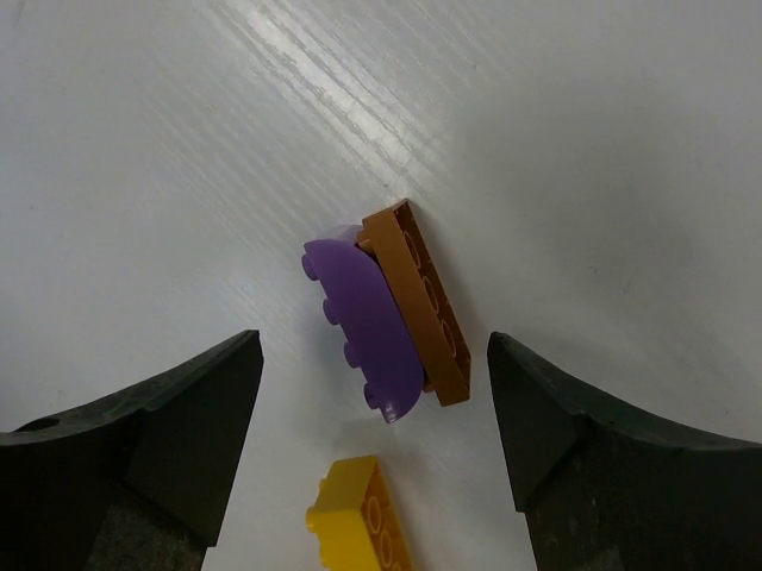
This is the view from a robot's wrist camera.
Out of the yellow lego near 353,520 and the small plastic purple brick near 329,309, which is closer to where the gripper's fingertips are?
small plastic purple brick
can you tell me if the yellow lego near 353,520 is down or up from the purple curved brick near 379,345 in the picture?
down
